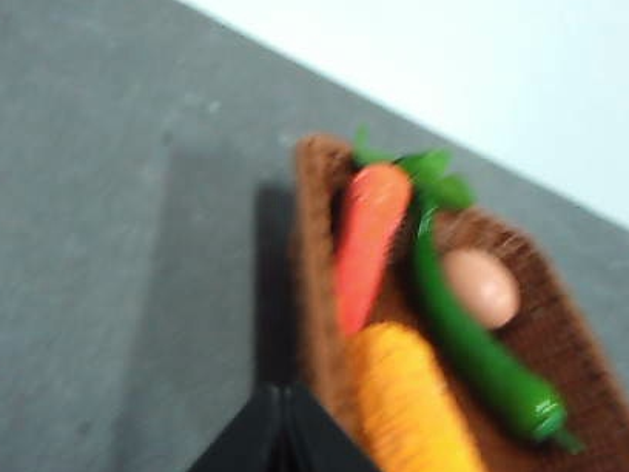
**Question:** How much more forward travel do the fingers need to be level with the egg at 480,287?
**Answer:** 295 millimetres.

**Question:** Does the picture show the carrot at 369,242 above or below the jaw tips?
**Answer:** Above.

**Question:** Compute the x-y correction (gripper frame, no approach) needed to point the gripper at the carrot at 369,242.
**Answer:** 47 millimetres to the right, then 69 millimetres down.

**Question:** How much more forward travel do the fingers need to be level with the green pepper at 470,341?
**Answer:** 251 millimetres.

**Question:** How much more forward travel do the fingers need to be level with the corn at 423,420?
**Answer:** 117 millimetres.

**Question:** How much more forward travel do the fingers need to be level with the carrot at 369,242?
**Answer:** 255 millimetres.

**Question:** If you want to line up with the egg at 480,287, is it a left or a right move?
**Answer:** Right.

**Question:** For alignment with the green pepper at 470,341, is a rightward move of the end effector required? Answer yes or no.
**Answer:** Yes.

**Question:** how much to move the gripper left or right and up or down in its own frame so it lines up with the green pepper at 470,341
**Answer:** 107 millimetres to the right, then 128 millimetres down.

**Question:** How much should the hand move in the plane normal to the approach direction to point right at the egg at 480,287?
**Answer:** 123 millimetres to the right, then 114 millimetres down.

